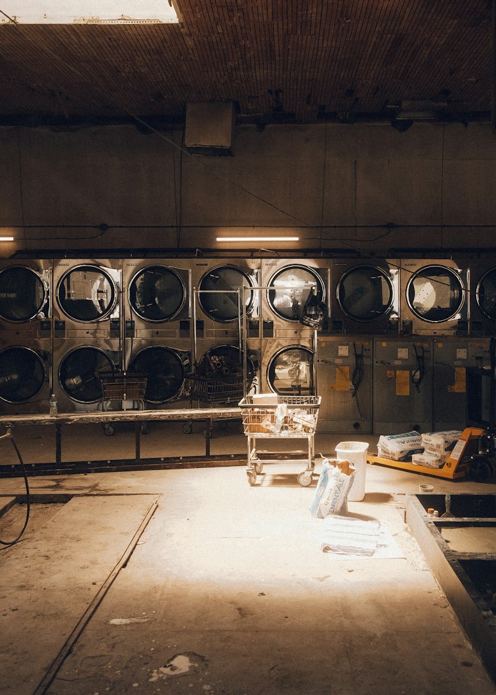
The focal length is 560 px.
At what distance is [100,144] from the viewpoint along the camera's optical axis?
27.2 feet

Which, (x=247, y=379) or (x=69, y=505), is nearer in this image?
(x=69, y=505)

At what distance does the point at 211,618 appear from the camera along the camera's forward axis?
2.84 m

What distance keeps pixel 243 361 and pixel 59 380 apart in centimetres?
245

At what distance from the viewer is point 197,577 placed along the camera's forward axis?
3.28 metres

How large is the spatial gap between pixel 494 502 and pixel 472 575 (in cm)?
122

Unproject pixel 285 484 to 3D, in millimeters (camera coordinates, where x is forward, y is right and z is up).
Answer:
(5007, 336, -1194)

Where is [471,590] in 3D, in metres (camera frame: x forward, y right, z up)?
(2.69, 1.06, -1.14)

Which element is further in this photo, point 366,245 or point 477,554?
point 366,245

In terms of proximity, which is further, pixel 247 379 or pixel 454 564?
pixel 247 379

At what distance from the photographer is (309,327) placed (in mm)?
7467

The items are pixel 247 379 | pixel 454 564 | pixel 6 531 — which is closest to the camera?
pixel 454 564

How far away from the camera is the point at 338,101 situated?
287 inches

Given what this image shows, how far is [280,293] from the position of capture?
765 cm

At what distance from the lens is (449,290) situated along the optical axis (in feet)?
24.9

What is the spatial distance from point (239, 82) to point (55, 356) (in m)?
4.25

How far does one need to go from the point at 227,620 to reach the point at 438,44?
18.4ft

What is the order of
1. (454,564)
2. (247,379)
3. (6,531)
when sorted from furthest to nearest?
(247,379), (6,531), (454,564)

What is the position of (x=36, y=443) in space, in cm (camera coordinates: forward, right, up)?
(691, -251, -113)

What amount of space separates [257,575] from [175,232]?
5970 millimetres

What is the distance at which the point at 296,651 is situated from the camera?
256cm

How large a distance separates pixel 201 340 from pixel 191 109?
313cm

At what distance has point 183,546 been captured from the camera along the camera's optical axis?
3713 millimetres
